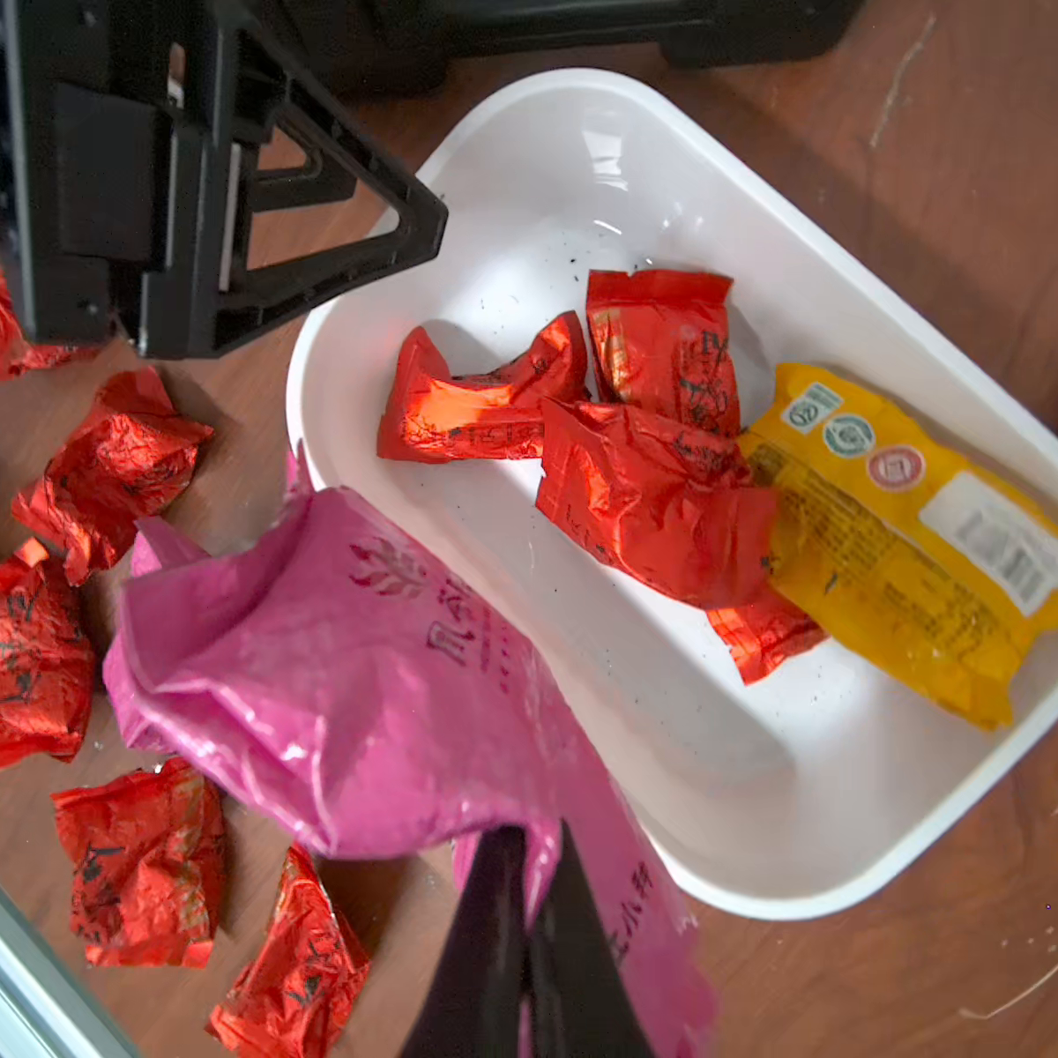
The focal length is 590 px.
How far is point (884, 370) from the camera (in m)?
0.190
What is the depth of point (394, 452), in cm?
24.1
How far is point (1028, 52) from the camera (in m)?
0.225
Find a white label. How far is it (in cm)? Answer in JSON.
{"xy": [1030, 563], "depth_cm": 15.6}
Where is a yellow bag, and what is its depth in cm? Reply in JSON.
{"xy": [919, 556], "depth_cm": 16.5}
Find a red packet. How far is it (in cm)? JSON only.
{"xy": [142, 835], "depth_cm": 23.8}
